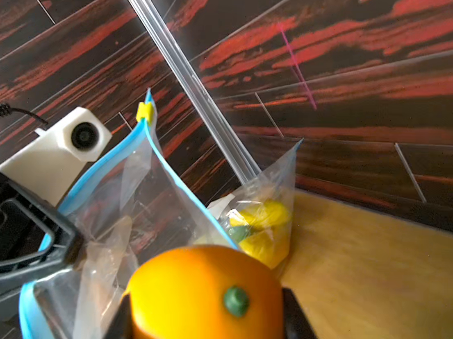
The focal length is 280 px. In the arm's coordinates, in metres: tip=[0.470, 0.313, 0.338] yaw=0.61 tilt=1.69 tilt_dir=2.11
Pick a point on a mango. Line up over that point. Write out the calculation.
Mango: pixel (199, 324)
Where the gripper would land: (199, 308)
Offset right in the image ≈ 0.008 m
Offset up in the image ≈ -0.019 m
Image right, in the arm's axes = (cos(yaw), sin(yaw)) = (cos(0.61), sin(0.61)) = (0.820, 0.573)
Image up, in the arm's axes = (-sin(yaw), cos(yaw)) = (-0.573, 0.820)
Move = offset right · image right + offset up · image up = 0.008 · (0.820, 0.573) + (-0.019) · (-0.573, 0.820) = (0.017, -0.011) m
New position = tip + move = (0.470, 0.313) + (0.017, -0.011) = (0.487, 0.302) m
Length of the move = √(0.017² + (-0.011)²) = 0.02025 m
Lined up already (within 0.02 m)? 0.02025 ≥ 0.02, so no
